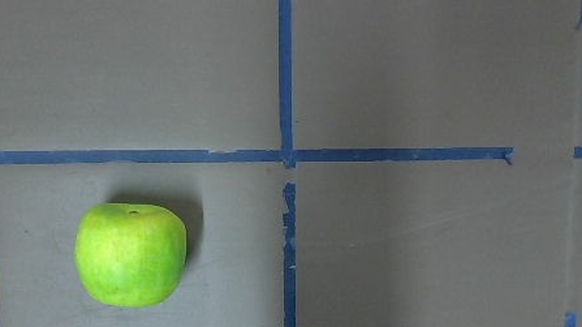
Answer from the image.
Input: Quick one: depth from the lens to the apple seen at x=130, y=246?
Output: Around 16.2 in
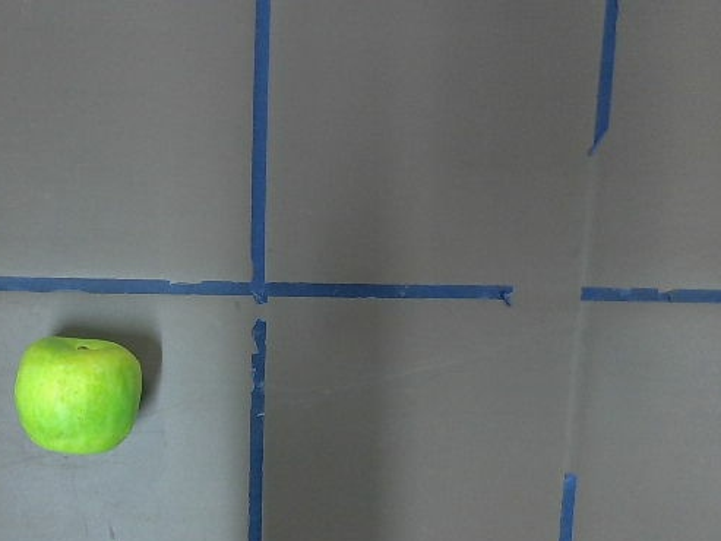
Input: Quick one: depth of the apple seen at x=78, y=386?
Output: Around 16.2 in
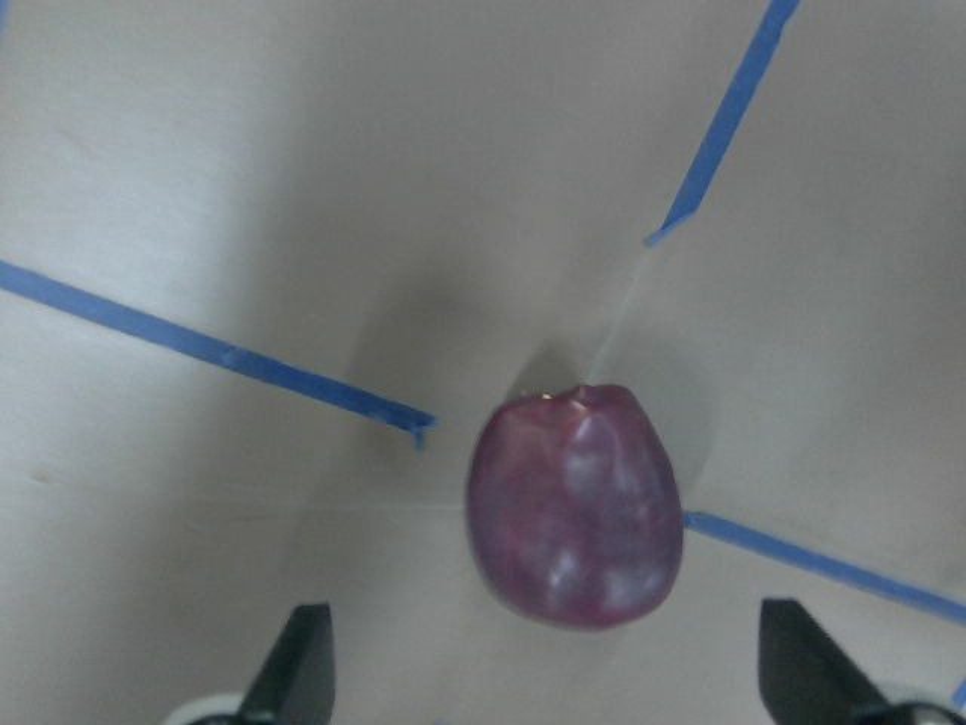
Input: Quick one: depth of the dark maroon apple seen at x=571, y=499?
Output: Around 9.9 in
